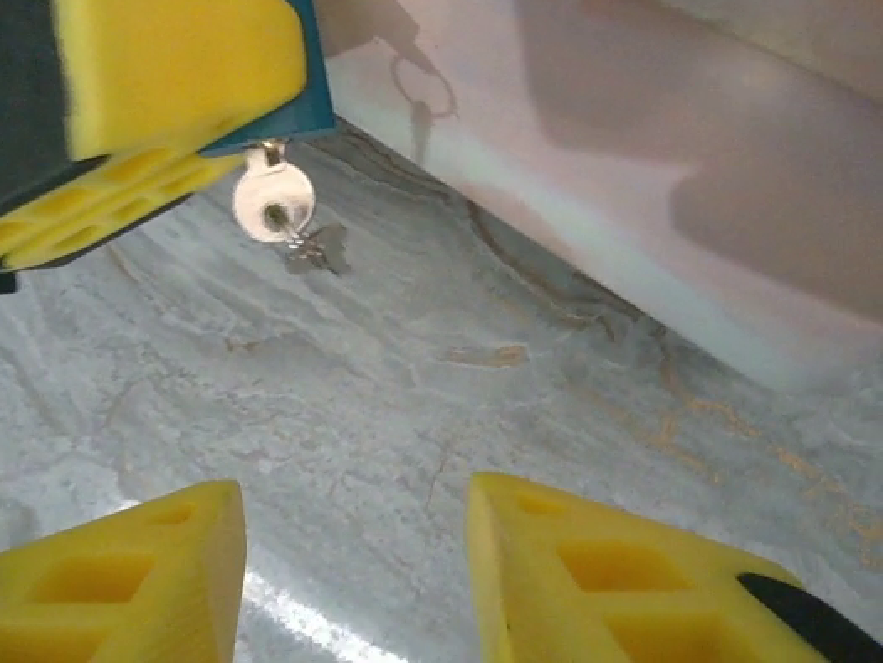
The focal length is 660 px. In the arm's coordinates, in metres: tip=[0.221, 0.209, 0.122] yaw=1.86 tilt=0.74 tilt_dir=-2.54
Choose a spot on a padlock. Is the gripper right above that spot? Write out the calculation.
Padlock: pixel (316, 98)
Where the gripper would land: (454, 466)
Error right in the image: about -0.005 m
Error up in the image: about 0.064 m
Image right, in the arm's axes = (cos(yaw), sin(yaw)) = (cos(1.86), sin(1.86)) = (-0.285, 0.958)
Image up, in the arm's axes = (-sin(yaw), cos(yaw)) = (-0.958, -0.285)
Move = error right * image right + error up * image up = -0.005 * (-0.285, 0.958) + 0.064 * (-0.958, -0.285) = (-0.060, -0.023) m
Goal = tip + move = (0.221, 0.209) + (-0.060, -0.023) = (0.161, 0.186) m
Distance to move = sqrt((-0.060)^2 + (-0.023)^2) = 0.064 m
Lined up (within 0.02 m)? 0.064 >= 0.02, so no
